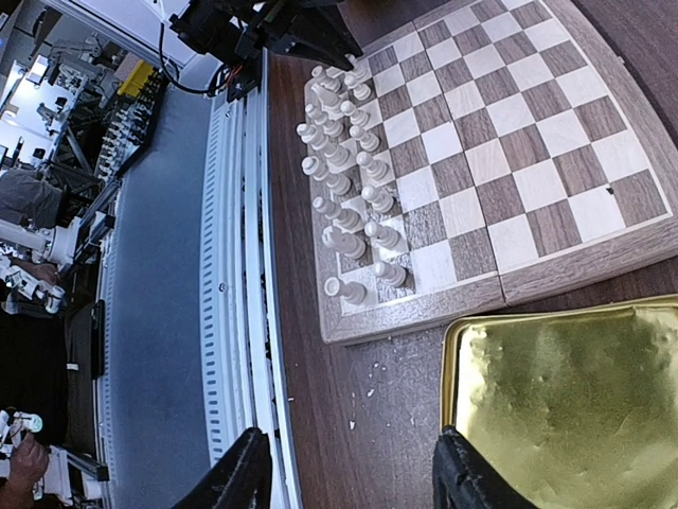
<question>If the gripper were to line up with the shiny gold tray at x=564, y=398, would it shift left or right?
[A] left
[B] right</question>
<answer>B</answer>
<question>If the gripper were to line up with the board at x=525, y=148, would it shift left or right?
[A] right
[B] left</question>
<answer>A</answer>
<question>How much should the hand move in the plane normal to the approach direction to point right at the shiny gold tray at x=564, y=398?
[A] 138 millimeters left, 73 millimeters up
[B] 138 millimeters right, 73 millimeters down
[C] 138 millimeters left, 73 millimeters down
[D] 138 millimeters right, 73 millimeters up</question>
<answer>B</answer>
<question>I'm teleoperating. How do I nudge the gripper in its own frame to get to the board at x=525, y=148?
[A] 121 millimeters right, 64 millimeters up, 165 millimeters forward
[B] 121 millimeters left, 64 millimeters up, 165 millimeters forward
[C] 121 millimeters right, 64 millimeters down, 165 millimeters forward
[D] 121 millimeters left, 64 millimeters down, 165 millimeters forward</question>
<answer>A</answer>
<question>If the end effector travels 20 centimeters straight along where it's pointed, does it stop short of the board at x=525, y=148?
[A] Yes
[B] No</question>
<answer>B</answer>
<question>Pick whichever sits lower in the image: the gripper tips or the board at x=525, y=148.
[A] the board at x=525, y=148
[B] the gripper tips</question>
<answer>B</answer>
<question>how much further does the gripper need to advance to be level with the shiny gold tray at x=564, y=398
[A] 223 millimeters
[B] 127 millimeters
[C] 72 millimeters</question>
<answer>C</answer>
